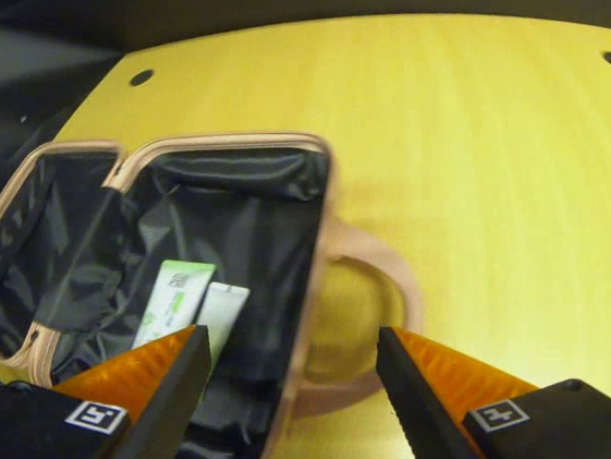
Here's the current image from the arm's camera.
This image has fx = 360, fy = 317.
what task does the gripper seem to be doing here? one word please packing
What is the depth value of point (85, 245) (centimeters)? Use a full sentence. The camera sees point (85, 245) at a depth of 27.3 centimeters.
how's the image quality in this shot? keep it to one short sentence it's a bit soft and blurry, especially around the edge nearest the gripper.
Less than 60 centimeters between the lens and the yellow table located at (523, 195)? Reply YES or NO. YES
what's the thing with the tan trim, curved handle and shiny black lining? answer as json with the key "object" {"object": "open bag"}
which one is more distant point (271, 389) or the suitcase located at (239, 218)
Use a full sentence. Ranking point (271, 389) and the suitcase located at (239, 218) by depth, the farther comes out as the suitcase located at (239, 218).
